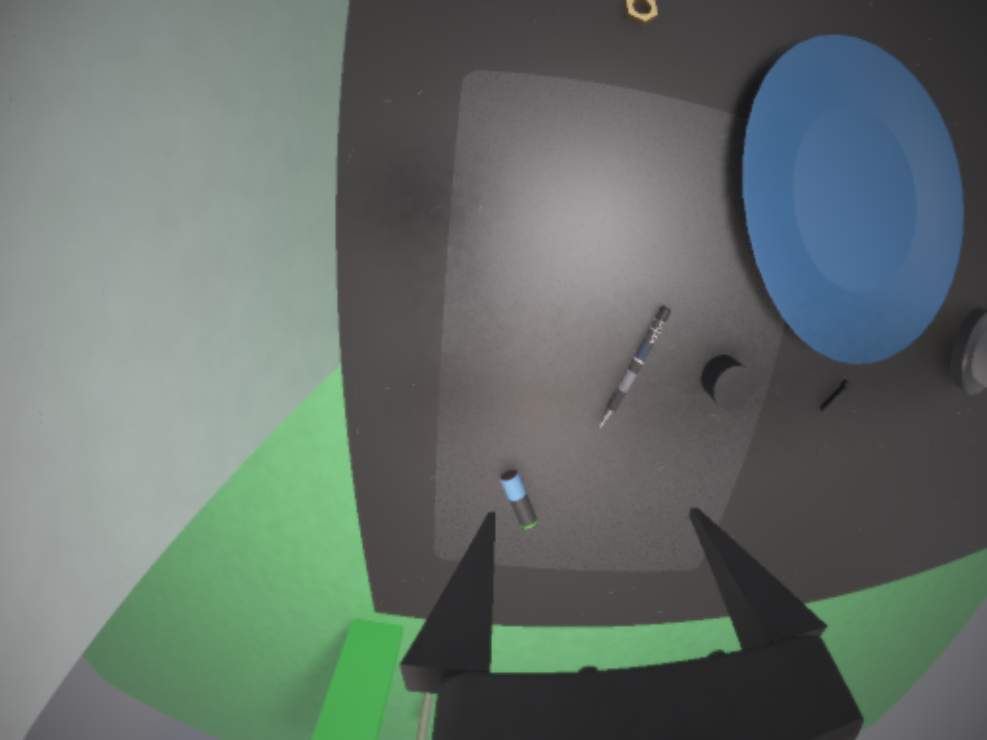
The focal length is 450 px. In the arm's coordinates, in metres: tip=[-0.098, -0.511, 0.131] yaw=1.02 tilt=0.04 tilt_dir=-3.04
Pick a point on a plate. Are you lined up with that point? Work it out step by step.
Plate: at (851, 199)
Spot straight below the gripper: (562, 380)
Error right in the image: about 0.217 m
Error up in the image: about 0.151 m
Image right, in the arm's axes = (cos(yaw), sin(yaw)) = (cos(1.02), sin(1.02)) = (0.523, 0.852)
Image up, in the arm's axes = (-sin(yaw), cos(yaw)) = (-0.852, 0.523)
Move = error right * image right + error up * image up = 0.217 * (0.523, 0.852) + 0.151 * (-0.852, 0.523) = (-0.015, 0.264) m
Target = tip + move = (-0.098, -0.511) + (-0.015, 0.264) = (-0.113, -0.247) m
Length of the move = sqrt((-0.015)^2 + 0.264^2) = 0.264 m
Lined up (within 0.02 m)? 0.264 >= 0.02, so no
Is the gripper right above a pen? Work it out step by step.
Pen: at (637, 363)
Spot straight below the gripper: (562, 380)
Error right in the image: about 0.049 m
Error up in the image: about 0.017 m
Image right, in the arm's axes = (cos(yaw), sin(yaw)) = (cos(1.02), sin(1.02)) = (0.523, 0.852)
Image up, in the arm's axes = (-sin(yaw), cos(yaw)) = (-0.852, 0.523)
Move = error right * image right + error up * image up = 0.049 * (0.523, 0.852) + 0.017 * (-0.852, 0.523) = (0.011, 0.051) m
Target = tip + move = (-0.098, -0.511) + (0.011, 0.051) = (-0.087, -0.460) m
Length of the move = sqrt(0.011^2 + 0.051^2) = 0.052 m
Lined up (within 0.02 m)? 0.052 >= 0.02, so no
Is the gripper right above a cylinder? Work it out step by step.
Cylinder: at (727, 382)
Spot straight below the gripper: (562, 380)
Error right in the image: about 0.112 m
Error up in the image: about 0.011 m
Image right, in the arm's axes = (cos(yaw), sin(yaw)) = (cos(1.02), sin(1.02)) = (0.523, 0.852)
Image up, in the arm's axes = (-sin(yaw), cos(yaw)) = (-0.852, 0.523)
Move = error right * image right + error up * image up = 0.112 * (0.523, 0.852) + 0.011 * (-0.852, 0.523) = (0.049, 0.101) m
Target = tip + move = (-0.098, -0.511) + (0.049, 0.101) = (-0.049, -0.410) m
Length of the move = sqrt(0.049^2 + 0.101^2) = 0.112 m
Lined up (within 0.02 m)? 0.112 >= 0.02, so no
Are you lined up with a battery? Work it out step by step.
Battery: at (519, 500)
Spot straight below the gripper: (562, 380)
Error right in the image: about -0.026 m
Error up in the image: about -0.091 m
Image right, in the arm's axes = (cos(yaw), sin(yaw)) = (cos(1.02), sin(1.02)) = (0.523, 0.852)
Image up, in the arm's axes = (-sin(yaw), cos(yaw)) = (-0.852, 0.523)
Move = error right * image right + error up * image up = -0.026 * (0.523, 0.852) + (-0.091) * (-0.852, 0.523) = (0.064, -0.070) m
Target = tip + move = (-0.098, -0.511) + (0.064, -0.070) = (-0.034, -0.581) m
Length of the move = sqrt(0.064^2 + (-0.070)^2) = 0.095 m
Lined up (within 0.02 m)? 0.095 >= 0.02, so no
